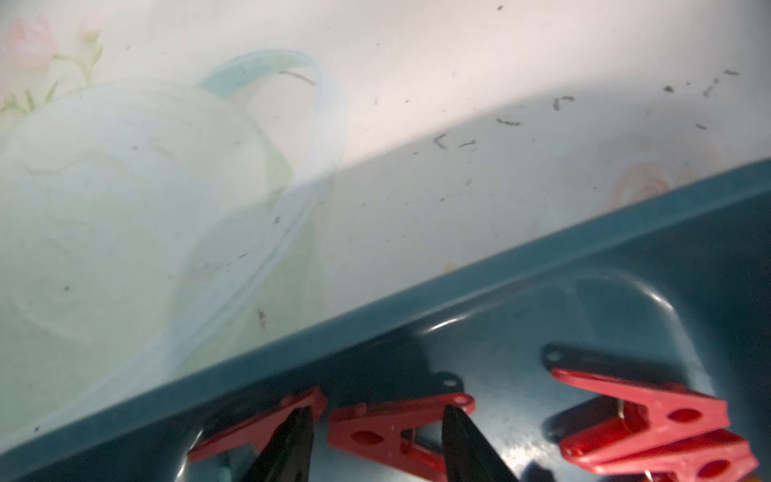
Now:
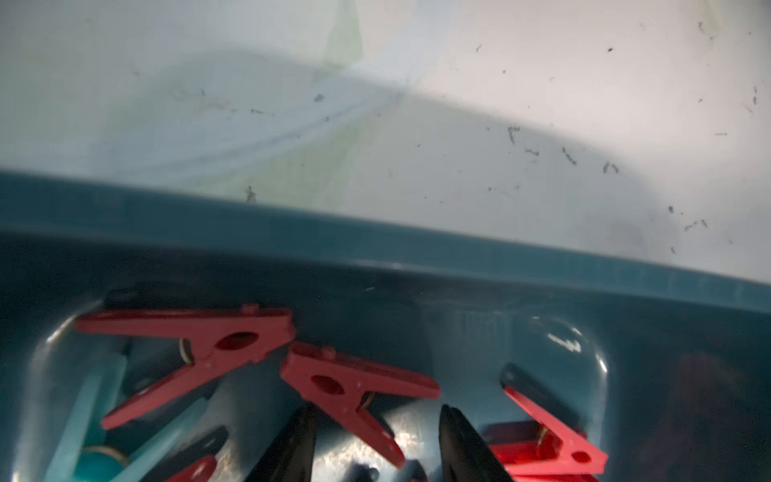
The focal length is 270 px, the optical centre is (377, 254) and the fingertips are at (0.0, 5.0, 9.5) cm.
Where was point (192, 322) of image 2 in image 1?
[253, 427]
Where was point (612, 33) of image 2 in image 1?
out of view
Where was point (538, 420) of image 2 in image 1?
[603, 394]
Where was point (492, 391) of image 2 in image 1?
[542, 380]
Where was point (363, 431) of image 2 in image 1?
[413, 468]
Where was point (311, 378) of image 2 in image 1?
[352, 437]
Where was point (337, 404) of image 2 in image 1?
[382, 451]
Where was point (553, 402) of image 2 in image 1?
[623, 364]
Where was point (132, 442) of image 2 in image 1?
out of view
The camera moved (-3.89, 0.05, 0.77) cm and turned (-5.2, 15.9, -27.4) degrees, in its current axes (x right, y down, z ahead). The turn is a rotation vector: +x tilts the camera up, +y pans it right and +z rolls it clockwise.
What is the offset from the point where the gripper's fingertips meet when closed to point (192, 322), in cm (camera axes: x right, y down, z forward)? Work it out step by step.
Match in image 1: (253, 427)
Lens distortion: small
With the camera's turn undone = (253, 427) rotated by (5.2, -15.9, 27.4) degrees = (78, 322)
Shift in x = 78 - 192 = -114 px
Pixels from centre = 78 - 377 = -299 px
Depth = (focal length * move right - pixels from centre * move ahead) / shift = (270 * (-3.89) - (-299) * 0.77) / (-114) = (-1050.3 - (-230.23)) / (-114) = -820.07 / (-114) = 7.2 cm
Right of the camera = (x - centre x) * depth / focal length = (192 - 377) * 7.2 / 270 = -4.9 cm
Down from the camera = (y - centre y) * depth / focal length = (322 - 254) * 7.2 / 270 = 1.8 cm
From the fingertips = (right, down, depth) - fingertips = (-4.9, 1.8, 7.2) - (0.0, 5.0, 9.5) = (-4.9, -3.2, -2.3) cm
Between the fingers? no
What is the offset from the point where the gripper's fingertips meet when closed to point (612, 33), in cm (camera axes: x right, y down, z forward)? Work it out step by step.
Match in image 1: out of view, so can't triangulate
Estimated depth: about 11.9 cm
Right of the camera: about 10.3 cm
Down from the camera: about -9.2 cm
From the fingertips = (right, down, depth) - fingertips = (10.3, -9.2, 11.9) - (0.0, 5.0, 9.5) = (10.3, -14.2, 2.4) cm
Between the fingers? no
